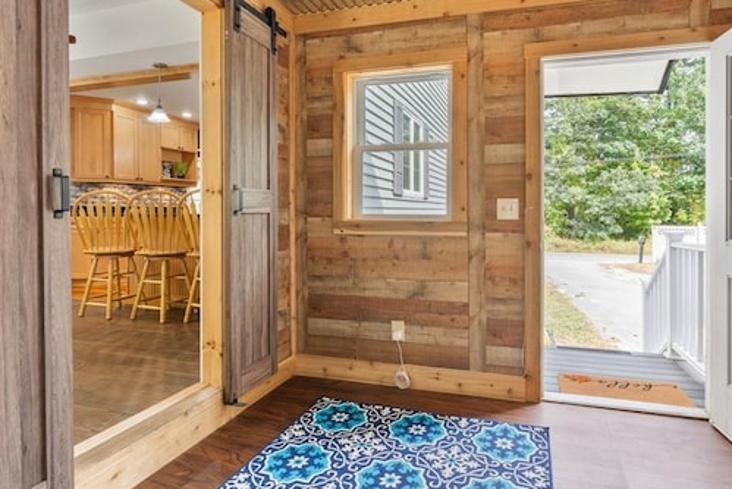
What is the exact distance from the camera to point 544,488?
1798 millimetres

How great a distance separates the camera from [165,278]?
13.1ft

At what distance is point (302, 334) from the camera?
3194mm

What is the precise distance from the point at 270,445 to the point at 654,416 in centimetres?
214

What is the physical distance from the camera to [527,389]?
261cm

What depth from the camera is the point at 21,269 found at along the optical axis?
1463 millimetres

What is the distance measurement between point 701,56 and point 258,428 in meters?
3.27

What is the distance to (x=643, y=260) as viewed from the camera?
761 cm

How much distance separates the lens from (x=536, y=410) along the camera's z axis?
2.50m

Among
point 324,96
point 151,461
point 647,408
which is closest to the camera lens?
point 151,461

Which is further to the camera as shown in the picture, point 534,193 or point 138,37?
point 138,37

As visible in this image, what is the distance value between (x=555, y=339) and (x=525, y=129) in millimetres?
3003

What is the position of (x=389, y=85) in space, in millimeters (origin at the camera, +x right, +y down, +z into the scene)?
(179, -1165, 3066)

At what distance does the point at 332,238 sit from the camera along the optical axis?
3.06 m

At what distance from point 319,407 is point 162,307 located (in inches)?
82.2

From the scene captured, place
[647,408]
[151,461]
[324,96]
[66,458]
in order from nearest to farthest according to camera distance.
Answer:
[66,458] < [151,461] < [647,408] < [324,96]

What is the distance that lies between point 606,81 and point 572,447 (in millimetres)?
3132

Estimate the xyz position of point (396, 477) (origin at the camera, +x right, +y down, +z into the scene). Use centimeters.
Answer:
(14, 101, 191)

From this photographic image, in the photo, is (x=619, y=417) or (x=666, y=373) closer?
(x=619, y=417)

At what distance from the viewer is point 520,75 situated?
98.8 inches

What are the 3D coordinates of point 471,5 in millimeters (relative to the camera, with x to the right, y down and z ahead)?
(669, -1509, 2562)

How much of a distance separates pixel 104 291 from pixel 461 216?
4616 mm
